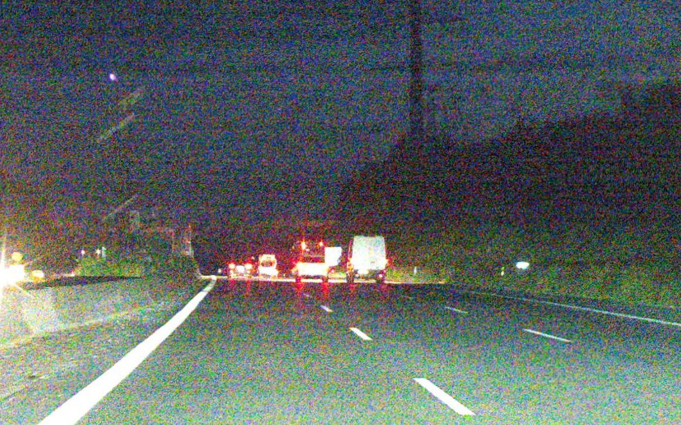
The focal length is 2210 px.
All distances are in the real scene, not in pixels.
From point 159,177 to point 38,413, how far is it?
59602 mm

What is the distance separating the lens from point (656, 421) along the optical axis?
19.9 meters

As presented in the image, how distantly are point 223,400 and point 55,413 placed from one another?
105 inches

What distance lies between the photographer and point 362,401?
866 inches

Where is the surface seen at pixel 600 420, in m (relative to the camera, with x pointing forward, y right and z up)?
(19.82, 2.34, -1.86)

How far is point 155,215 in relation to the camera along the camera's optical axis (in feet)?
256

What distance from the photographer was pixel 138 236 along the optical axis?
7393 cm

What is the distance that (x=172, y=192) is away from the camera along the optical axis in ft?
260

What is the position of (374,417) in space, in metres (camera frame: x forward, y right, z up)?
(19.77, 0.31, -1.83)

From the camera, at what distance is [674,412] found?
68.5 ft

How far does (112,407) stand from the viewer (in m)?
20.6

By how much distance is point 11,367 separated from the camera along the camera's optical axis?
27282mm

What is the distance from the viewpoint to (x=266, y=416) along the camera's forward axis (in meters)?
19.8

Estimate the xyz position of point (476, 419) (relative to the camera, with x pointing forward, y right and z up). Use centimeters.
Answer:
(1962, 121, -184)
